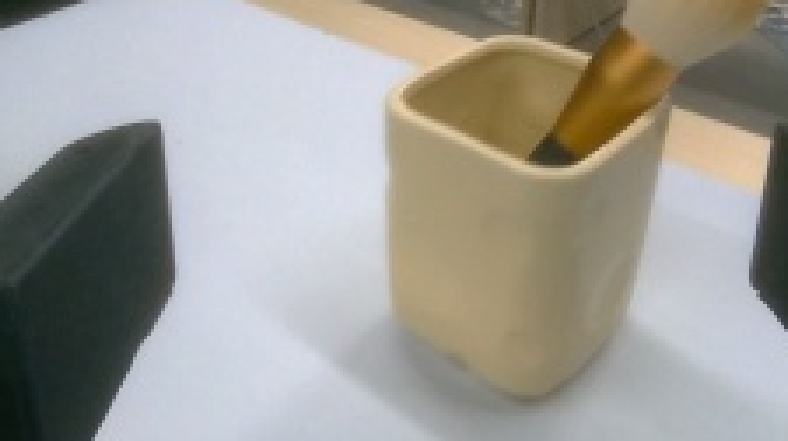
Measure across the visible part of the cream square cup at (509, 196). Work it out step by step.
True span ≈ 12.9 cm
Opposite edges: (472, 369), (543, 44)
Span in the image = √((543 - 472)² + (369 - 44)²) = 333 px
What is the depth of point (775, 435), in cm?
27.7
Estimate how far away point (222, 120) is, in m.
0.468
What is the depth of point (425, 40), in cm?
60.3
